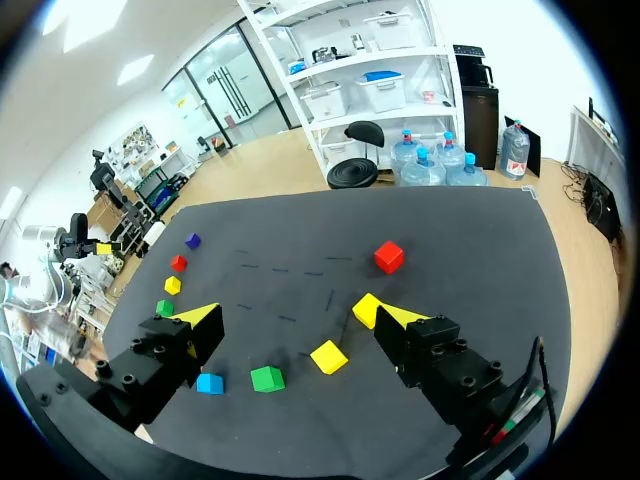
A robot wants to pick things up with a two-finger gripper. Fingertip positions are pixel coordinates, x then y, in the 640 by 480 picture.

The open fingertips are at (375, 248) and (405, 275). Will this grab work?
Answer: Yes

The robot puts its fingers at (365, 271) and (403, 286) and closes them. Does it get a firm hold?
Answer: No

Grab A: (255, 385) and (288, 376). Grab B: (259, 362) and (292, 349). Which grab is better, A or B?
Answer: A

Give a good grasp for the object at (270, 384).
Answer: [[269, 360], [279, 400]]

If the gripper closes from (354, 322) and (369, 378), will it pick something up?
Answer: No

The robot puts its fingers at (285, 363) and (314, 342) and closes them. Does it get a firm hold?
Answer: No

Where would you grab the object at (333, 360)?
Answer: [[315, 371], [348, 346]]

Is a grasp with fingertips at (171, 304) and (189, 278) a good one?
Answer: No

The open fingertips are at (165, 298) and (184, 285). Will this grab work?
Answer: Yes

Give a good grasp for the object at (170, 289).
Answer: [[167, 301], [184, 275]]

